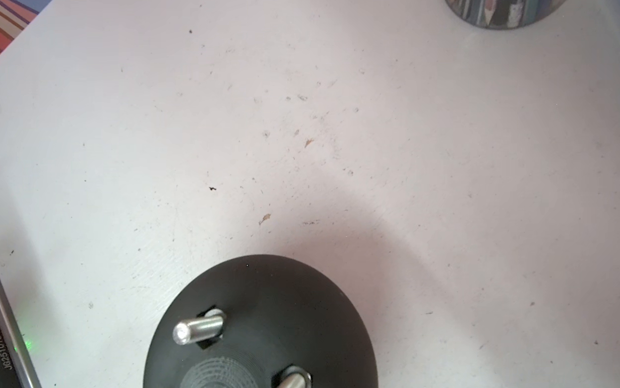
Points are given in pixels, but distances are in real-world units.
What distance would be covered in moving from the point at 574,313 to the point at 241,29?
31.1 cm

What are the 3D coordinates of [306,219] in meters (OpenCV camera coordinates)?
(-0.004, 0.019, 0.250)

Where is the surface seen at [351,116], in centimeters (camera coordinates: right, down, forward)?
(3.0, -5.3, 26.7)

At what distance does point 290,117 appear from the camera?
0.27 meters

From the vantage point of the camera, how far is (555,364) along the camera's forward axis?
206mm

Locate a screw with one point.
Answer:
(296, 385)

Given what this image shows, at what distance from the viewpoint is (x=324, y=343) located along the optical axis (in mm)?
137

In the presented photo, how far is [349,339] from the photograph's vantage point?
0.15 m

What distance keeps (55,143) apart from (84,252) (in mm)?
110

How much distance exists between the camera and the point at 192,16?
31.6 centimetres

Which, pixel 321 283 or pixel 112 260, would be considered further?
pixel 112 260

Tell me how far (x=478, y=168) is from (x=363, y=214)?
8.2 centimetres

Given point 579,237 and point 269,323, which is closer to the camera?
point 269,323

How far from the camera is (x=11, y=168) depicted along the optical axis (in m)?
0.31

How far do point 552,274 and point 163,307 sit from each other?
0.27 metres

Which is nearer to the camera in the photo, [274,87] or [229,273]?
[229,273]

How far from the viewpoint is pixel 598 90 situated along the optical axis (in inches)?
9.71

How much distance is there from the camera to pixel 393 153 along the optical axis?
255mm
